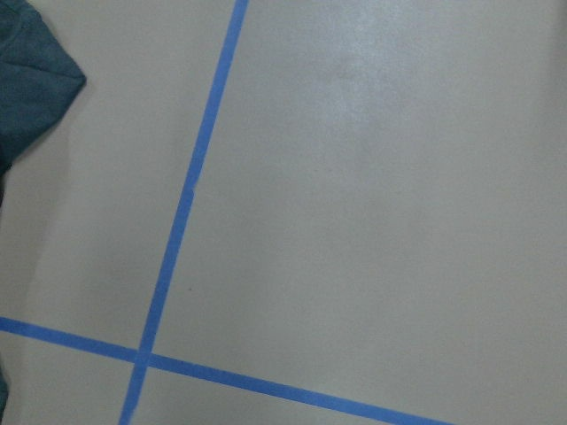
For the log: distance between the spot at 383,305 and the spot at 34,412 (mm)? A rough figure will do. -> 268
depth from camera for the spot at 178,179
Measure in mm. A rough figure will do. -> 312
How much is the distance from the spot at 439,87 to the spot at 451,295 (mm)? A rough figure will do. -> 162
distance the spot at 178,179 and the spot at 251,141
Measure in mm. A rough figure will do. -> 63
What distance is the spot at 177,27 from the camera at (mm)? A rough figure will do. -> 320
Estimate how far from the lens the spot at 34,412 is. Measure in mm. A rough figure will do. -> 297
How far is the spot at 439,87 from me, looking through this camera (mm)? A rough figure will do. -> 322
